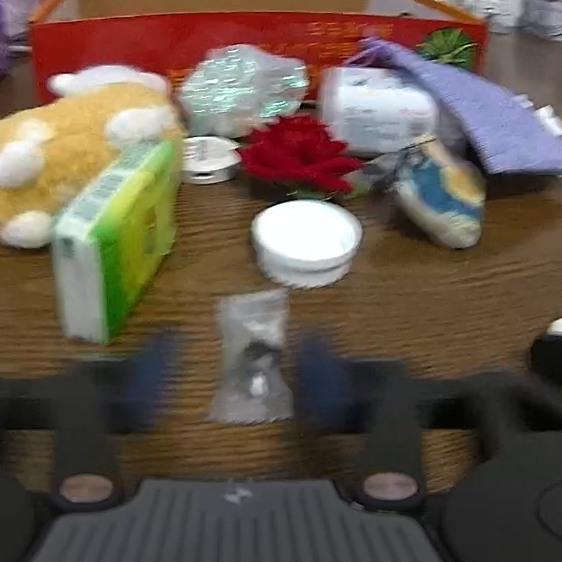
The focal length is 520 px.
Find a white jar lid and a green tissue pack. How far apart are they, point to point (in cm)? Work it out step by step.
White jar lid: at (307, 242), depth ~ 20.0 cm
Green tissue pack: at (113, 233), depth ~ 15.4 cm
Difference across the image ~ 6.4 cm
Depth difference = 20.0 - 15.4 = 4.6 cm
Straight-line distance = sqrt(difference across the image**2 + depth difference**2) = sqrt(6.4**2 + 4.6**2) = 7.9 cm
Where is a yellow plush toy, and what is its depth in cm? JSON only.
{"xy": [28, 164], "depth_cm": 19.9}
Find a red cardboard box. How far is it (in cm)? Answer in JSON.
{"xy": [160, 26], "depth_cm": 30.2}
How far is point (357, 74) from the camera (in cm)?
29.9
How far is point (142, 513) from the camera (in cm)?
5.4
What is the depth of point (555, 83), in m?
0.476
